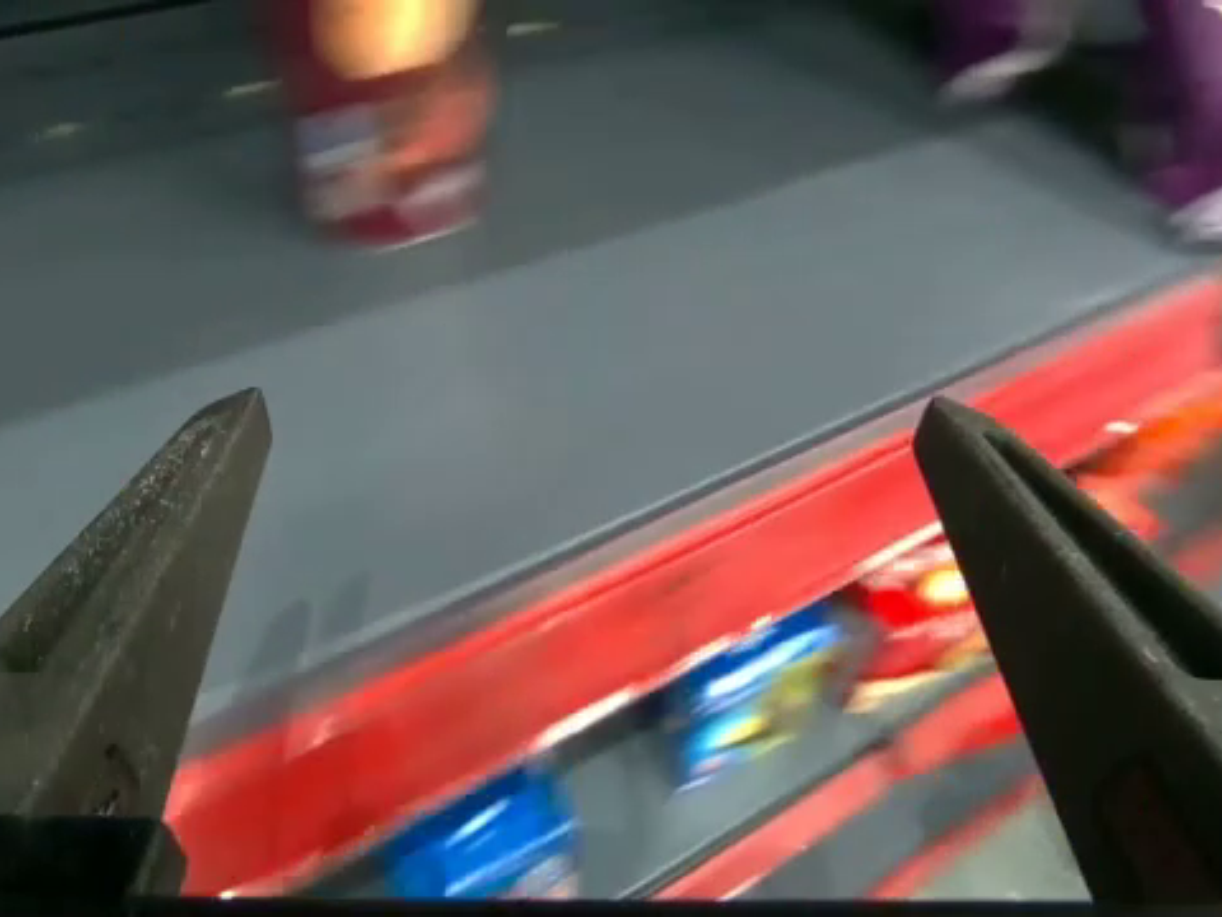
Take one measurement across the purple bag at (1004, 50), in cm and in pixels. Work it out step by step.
Actual span ≈ 5.4 cm
Edge pixels: (943, 50), (1062, 50)
Span in the image = 1062 − 943 = 119 px
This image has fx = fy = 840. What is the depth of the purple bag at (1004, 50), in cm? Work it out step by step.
Distance from the camera = focal length × actual span / span in the image = 840 × 5.4 / 119 = 38.1 cm
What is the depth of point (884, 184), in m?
0.354
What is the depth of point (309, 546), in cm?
21.5
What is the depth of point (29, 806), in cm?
6.5
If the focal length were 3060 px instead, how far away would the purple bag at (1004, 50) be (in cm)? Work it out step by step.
Distance from the camera = focal length × actual span / span in the image = 3060 × 5.4 / 119 = 138.9 cm
